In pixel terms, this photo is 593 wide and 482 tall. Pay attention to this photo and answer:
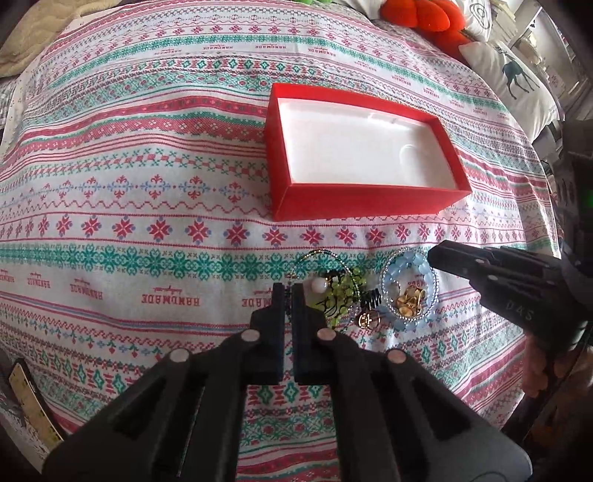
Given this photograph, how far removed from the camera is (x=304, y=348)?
0.244ft

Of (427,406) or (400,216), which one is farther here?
(400,216)

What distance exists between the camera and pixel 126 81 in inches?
6.34

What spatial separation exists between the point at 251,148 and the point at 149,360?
186 mm

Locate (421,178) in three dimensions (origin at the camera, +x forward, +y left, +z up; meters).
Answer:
(0.177, -0.122, 0.050)

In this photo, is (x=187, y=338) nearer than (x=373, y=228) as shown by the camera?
Yes

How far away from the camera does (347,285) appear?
16.5 cm

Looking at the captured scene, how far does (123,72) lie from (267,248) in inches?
10.28

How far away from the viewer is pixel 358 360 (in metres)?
0.065

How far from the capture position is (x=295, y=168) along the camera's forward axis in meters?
0.147

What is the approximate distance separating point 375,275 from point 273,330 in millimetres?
120

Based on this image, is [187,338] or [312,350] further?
[187,338]

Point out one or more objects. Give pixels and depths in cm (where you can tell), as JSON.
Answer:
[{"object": "red box", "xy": [355, 207], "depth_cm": 16.3}, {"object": "thin bead chain", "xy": [317, 251]}, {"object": "pale blue bead bracelet", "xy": [392, 274]}, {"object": "deer pillow", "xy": [515, 74]}, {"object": "black clip", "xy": [370, 298], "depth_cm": 15.9}, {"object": "pearl", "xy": [319, 285], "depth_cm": 16.1}]

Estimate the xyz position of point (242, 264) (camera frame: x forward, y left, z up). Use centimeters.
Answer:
(15.5, 3.1, -2.1)

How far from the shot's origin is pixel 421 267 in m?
0.184

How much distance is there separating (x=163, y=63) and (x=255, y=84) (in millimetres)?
114

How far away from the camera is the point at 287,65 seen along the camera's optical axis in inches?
8.24

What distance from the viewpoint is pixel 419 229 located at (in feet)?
0.630
